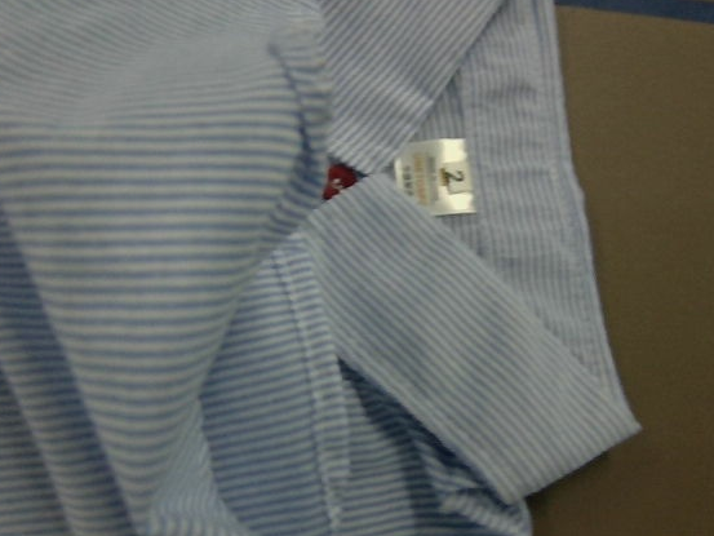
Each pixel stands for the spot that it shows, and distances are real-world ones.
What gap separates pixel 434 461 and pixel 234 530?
0.055 m

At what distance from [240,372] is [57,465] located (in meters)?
0.047

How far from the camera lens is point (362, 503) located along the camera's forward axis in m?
0.164

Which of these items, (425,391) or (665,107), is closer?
(425,391)

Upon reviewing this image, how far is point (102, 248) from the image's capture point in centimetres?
11.0

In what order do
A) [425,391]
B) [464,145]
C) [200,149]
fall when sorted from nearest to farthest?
1. [200,149]
2. [425,391]
3. [464,145]

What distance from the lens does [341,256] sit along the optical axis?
0.571 ft

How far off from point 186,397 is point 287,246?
0.059 metres

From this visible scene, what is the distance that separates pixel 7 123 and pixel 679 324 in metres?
0.193

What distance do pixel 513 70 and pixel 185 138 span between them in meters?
0.124

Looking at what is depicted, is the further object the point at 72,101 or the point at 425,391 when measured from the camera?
the point at 425,391

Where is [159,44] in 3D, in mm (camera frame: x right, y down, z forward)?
(-49, -55, 148)

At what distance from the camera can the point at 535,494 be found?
0.567 feet

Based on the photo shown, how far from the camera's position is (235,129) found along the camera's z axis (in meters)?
0.116

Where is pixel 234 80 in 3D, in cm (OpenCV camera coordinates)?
(-2.5, -3.9, 12.4)

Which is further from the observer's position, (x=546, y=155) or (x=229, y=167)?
(x=546, y=155)

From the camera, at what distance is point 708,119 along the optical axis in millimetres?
209

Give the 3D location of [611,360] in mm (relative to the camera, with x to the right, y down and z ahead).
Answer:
(78, 29, 182)

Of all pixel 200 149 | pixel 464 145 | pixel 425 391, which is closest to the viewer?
pixel 200 149

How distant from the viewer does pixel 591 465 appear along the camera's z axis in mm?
177

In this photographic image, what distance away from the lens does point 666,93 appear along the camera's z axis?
0.685 feet

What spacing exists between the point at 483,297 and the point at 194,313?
3.51 inches

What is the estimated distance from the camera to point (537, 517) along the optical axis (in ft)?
0.562
